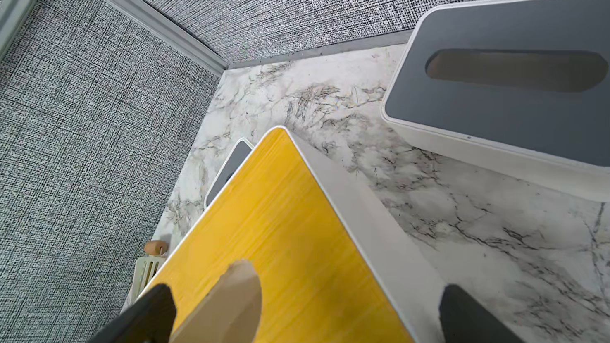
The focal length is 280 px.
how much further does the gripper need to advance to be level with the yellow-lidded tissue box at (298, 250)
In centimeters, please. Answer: 2.7 centimeters
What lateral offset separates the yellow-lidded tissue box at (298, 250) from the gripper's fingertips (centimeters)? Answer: Left 0.5 centimeters
